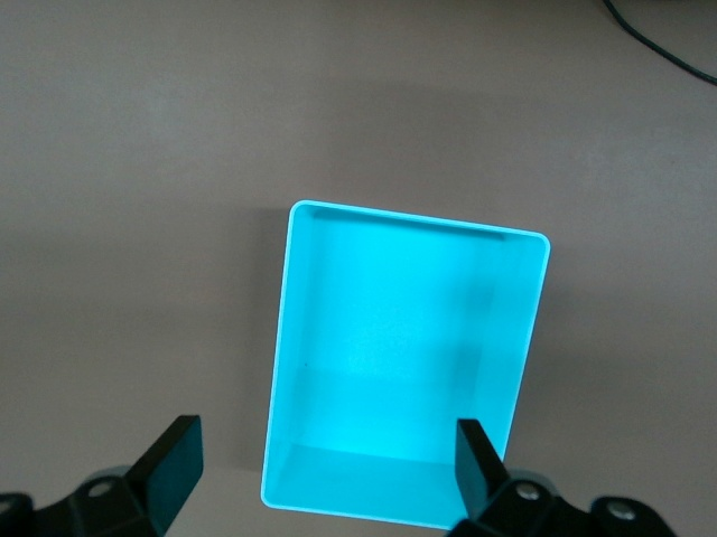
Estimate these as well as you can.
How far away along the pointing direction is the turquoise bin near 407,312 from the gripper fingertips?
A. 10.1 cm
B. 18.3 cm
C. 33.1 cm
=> C
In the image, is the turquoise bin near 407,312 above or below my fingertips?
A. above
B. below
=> A
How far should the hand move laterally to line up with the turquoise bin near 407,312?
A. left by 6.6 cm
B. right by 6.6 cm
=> B
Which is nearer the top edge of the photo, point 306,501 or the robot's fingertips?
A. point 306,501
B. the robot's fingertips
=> B
